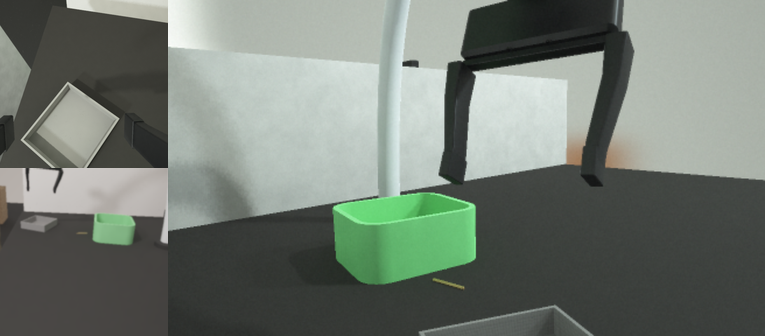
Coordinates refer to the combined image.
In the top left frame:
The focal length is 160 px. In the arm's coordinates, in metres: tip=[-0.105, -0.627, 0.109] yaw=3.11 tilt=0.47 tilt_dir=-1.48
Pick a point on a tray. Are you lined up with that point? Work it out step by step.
Tray: at (70, 129)
Going straight down, the gripper lands at: (74, 132)
Offset right in the picture ≈ -0.008 m
Offset up in the picture ≈ 0.005 m
Picture right, in the arm's axes = (cos(yaw), sin(yaw)) = (cos(3.11), sin(3.11)) = (-1.000, 0.032)
Picture up, in the arm's axes = (-sin(yaw), cos(yaw)) = (-0.032, -1.000)
Move = offset right × picture right + offset up × picture up = -0.008 × (-1.000, 0.032) + 0.005 × (-0.032, -1.000) = (0.008, -0.005) m
Target = tip + move = (-0.105, -0.627) + (0.008, -0.005) = (-0.097, -0.632) m
Length of the move = √(0.008² + (-0.005)²) = 0.009 m
Lined up (within 0.02 m)? 0.009 < 0.02, so yes
